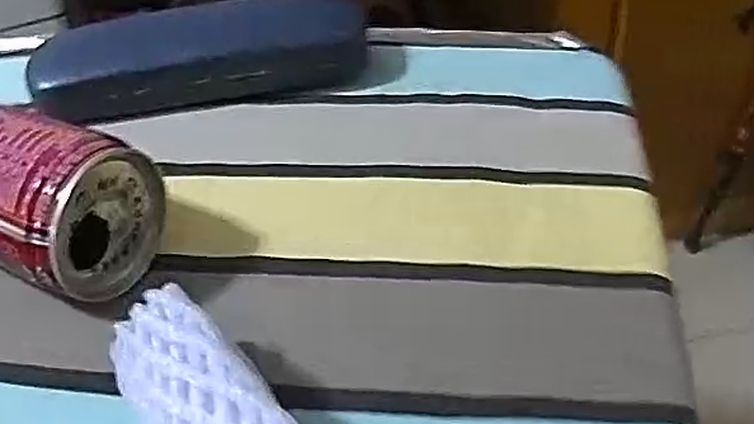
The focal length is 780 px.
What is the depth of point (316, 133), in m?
0.289
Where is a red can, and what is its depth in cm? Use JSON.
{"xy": [37, 193], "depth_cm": 20.7}
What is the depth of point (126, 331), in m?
0.192
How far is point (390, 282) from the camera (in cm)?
23.0
